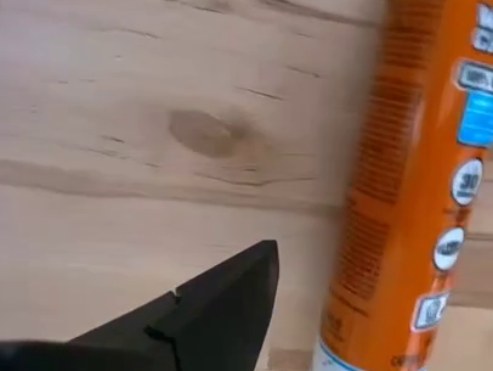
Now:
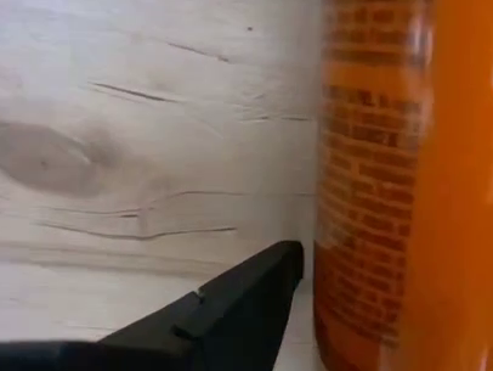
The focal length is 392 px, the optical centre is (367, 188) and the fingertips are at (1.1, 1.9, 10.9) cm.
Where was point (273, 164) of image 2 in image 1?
[336, 137]
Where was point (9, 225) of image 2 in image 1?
[177, 174]
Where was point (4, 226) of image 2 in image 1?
[175, 176]
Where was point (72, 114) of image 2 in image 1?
[222, 106]
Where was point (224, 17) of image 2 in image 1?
[320, 53]
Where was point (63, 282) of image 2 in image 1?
[204, 212]
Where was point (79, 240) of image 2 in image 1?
[217, 185]
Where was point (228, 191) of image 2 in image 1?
[309, 154]
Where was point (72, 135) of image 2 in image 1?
[220, 118]
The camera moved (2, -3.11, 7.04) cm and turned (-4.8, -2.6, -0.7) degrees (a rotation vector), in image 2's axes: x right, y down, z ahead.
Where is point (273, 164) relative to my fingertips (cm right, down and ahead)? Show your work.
Same point in image 1: (336, 137)
Lens distortion: small
Corrected for the turn = (336, 137) rotated by (4.8, 2.6, 0.7) degrees = (354, 103)
Shift in x = 354 - 273 = 81 px
Pixels from centre = 354 - 367 = -13 px
Depth = (focal length × move right - pixels from centre × move ahead) / shift = (392 × 2 - (-13) × 7.04) / 81 = (784 - (-91.52)) / 81 = 875.52 / 81 = 10.8 cm
Right of the camera = (x - centre x) × depth / focal length = (273 - 367) × 10.8 / 392 = -2.6 cm
Down from the camera = (y - centre y) × depth / focal length = (164 - 188) × 10.8 / 392 = -0.7 cm
Offset = (right, down, depth) - fingertips = (-2.6, -0.7, 10.8) - (1.1, 1.9, 10.9) = (-3.7, -2.6, -0.1) cm
Between the fingers? no
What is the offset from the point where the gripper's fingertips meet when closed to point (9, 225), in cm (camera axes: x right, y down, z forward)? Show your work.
Same point in image 1: (177, 174)
Lens distortion: small
Corrected for the turn = (177, 174) rotated by (4.8, 2.6, 0.7) degrees = (198, 139)
Shift in x = 198 - 9 = 189 px
Pixels from centre = 198 - 367 = -169 px
Depth = (focal length × move right - pixels from centre × move ahead) / shift = (392 × 2 - (-169) × 7.04) / 189 = (784 - (-1189.76)) / 189 = 1973.76 / 189 = 10.4 cm
Right of the camera = (x - centre x) × depth / focal length = (9 - 367) × 10.4 / 392 = -9.5 cm
Down from the camera = (y - centre y) × depth / focal length = (225 - 188) × 10.4 / 392 = 1.0 cm
Offset = (right, down, depth) - fingertips = (-9.5, 1.0, 10.4) - (1.1, 1.9, 10.9) = (-10.6, -0.9, -0.5) cm
Between the fingers? no
